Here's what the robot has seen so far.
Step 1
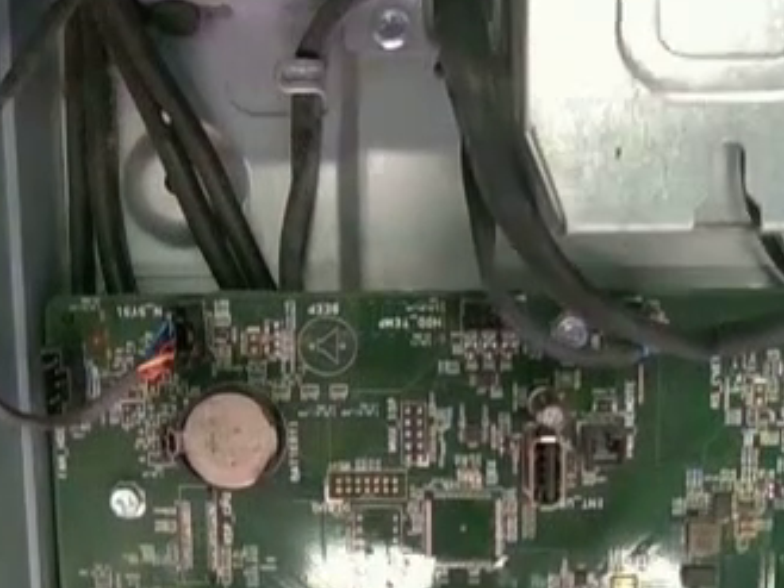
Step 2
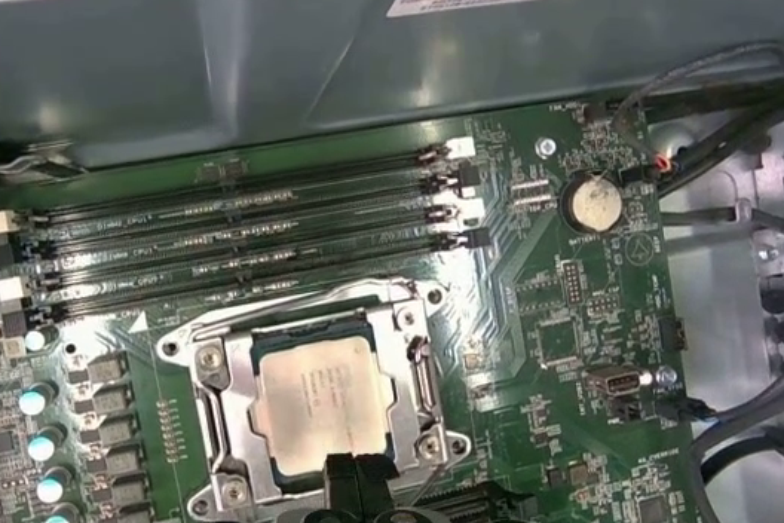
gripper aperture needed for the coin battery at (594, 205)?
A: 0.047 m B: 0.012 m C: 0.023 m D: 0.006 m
C
